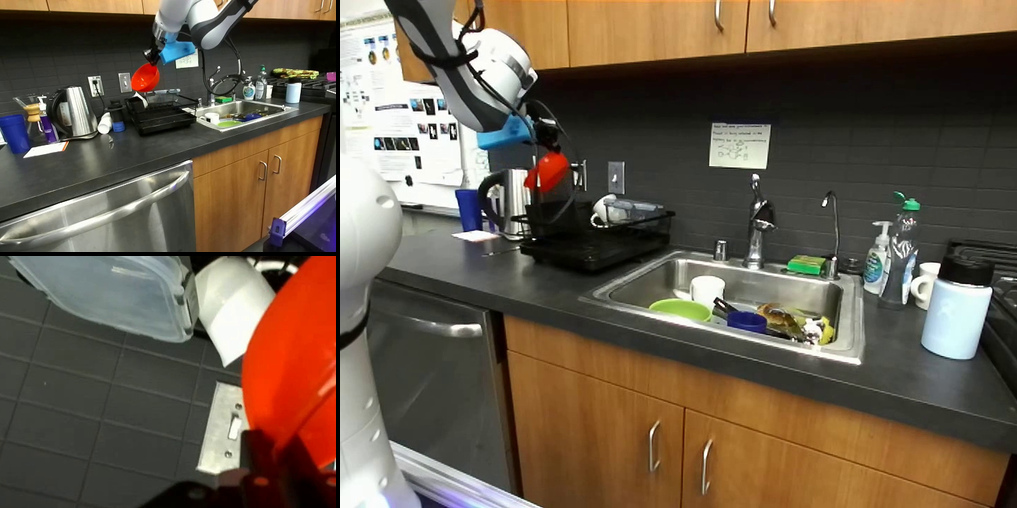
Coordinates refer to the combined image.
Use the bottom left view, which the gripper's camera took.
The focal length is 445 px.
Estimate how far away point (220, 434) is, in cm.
53.7
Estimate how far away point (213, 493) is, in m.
0.120
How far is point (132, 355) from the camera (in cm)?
53.8
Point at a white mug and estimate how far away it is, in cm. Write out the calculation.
Position in the image: (233, 304)
Endpoints: (216, 349), (243, 259)
Size in pixels = √((243 - 216)² + (349 - 259)²) = 94 px
Physical size ≈ 9.5 cm
Depth = focal length · physical size / size in pixels = 445 · 9.5 / 94 = 45.0 cm
